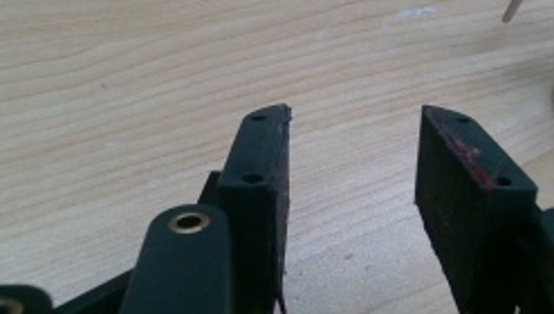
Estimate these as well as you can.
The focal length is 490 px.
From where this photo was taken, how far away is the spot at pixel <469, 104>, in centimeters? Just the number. 19.2
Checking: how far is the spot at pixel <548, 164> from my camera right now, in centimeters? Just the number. 17.3
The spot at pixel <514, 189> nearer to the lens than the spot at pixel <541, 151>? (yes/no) Yes.
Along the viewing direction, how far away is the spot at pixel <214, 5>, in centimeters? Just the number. 22.6
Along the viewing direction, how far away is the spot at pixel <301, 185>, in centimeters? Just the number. 16.1
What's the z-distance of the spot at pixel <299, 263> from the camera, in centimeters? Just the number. 14.3
